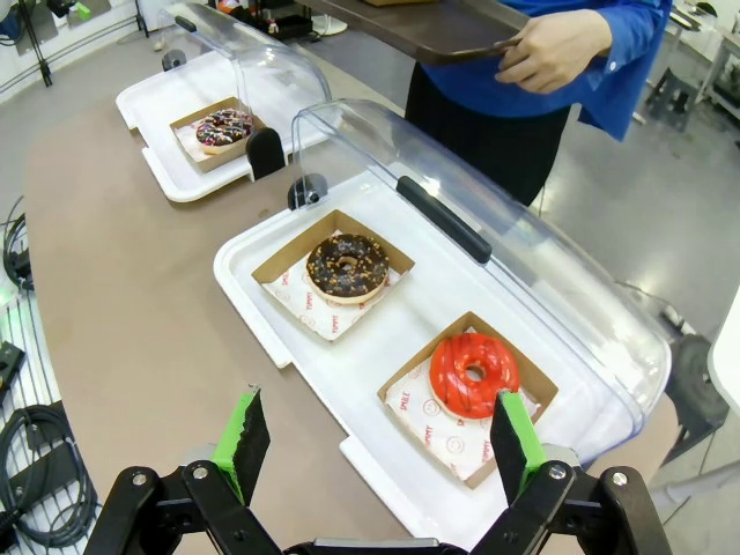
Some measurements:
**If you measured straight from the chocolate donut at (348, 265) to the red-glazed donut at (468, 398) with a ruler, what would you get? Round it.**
20cm

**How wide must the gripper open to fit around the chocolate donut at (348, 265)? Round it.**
9cm

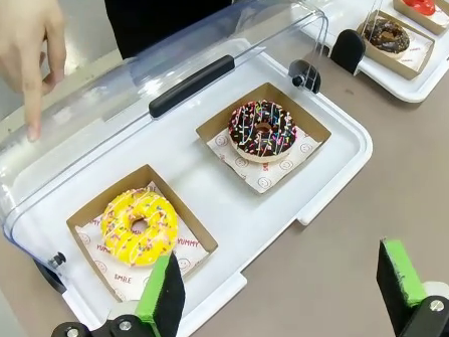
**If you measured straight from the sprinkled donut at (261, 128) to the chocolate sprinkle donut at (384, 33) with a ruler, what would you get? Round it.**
35cm

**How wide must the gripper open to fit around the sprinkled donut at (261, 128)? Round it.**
9cm

